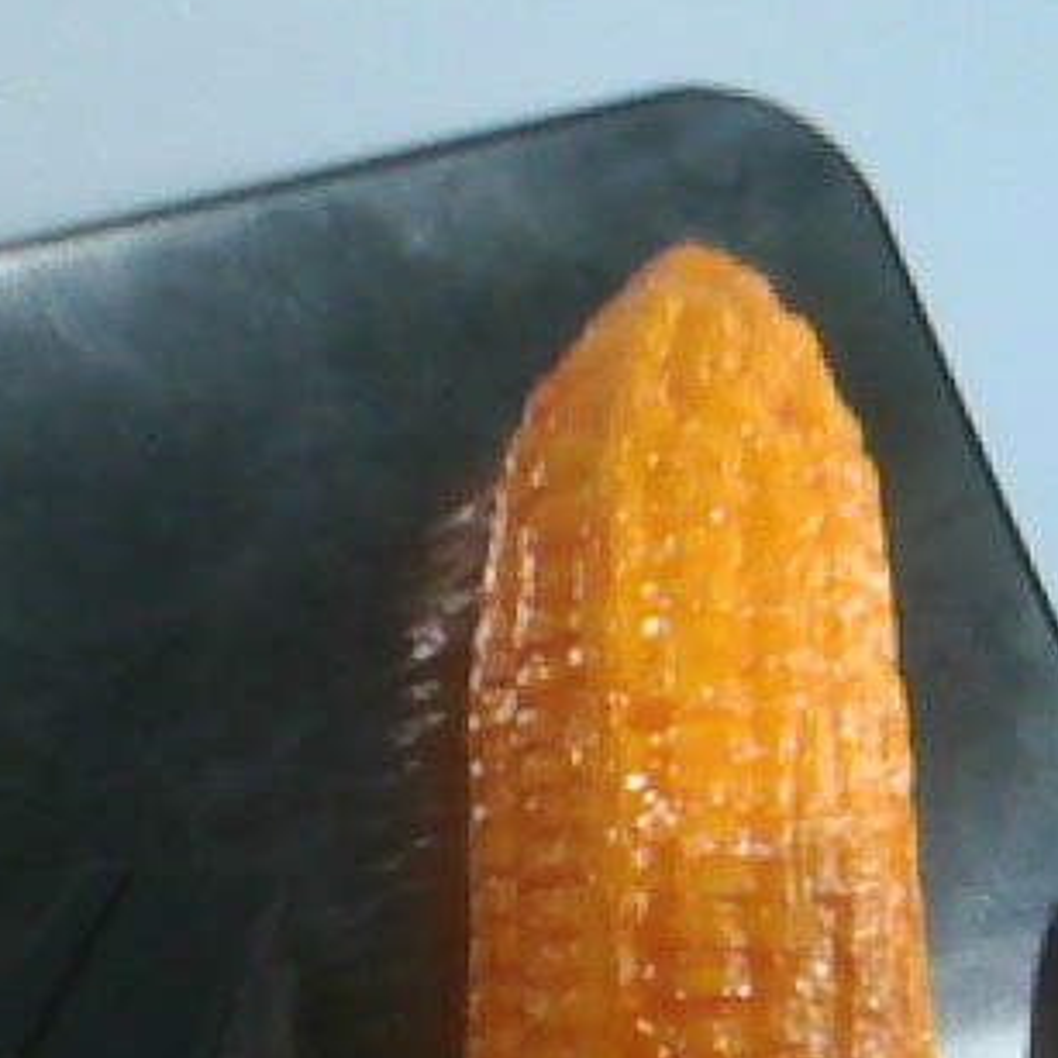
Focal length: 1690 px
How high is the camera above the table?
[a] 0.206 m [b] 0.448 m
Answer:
[a] 0.206 m
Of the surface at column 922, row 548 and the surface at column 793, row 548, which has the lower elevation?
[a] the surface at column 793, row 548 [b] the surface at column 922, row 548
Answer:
[b] the surface at column 922, row 548
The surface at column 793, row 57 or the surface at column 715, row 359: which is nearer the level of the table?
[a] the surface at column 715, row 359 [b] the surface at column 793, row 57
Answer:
[b] the surface at column 793, row 57
